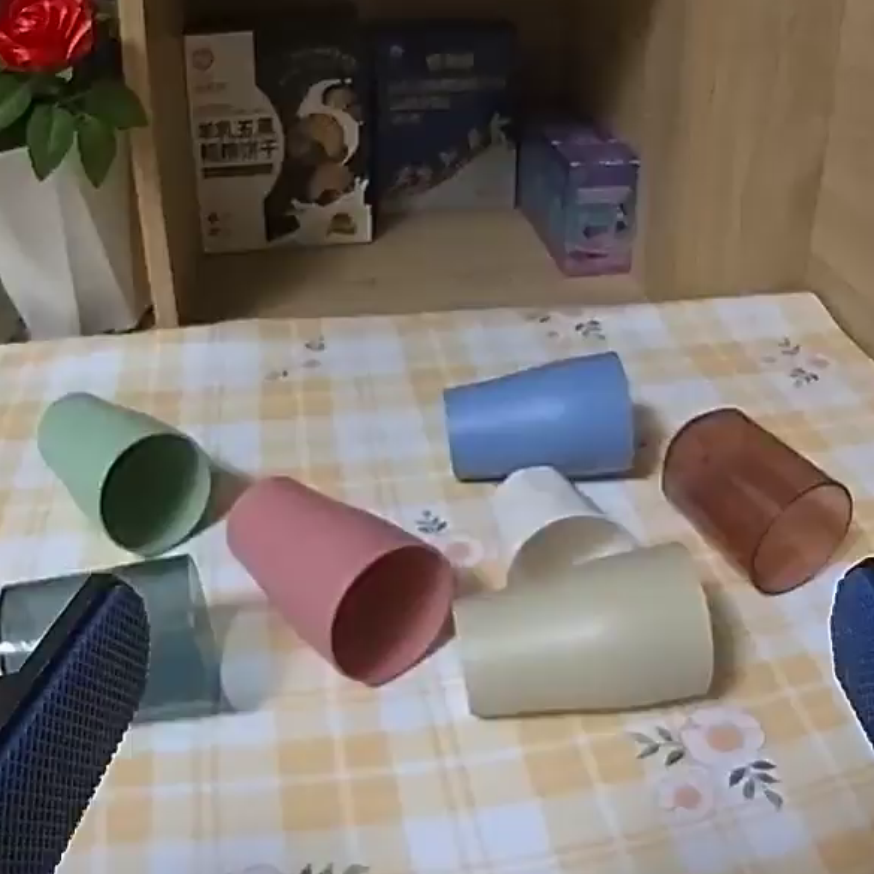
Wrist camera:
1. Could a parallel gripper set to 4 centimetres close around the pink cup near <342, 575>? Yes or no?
no
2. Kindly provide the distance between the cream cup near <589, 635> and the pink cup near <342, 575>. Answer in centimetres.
10.6
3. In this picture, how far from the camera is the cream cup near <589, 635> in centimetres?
36.9
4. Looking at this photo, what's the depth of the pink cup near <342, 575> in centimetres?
37.9
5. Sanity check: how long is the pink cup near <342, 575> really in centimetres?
12.6
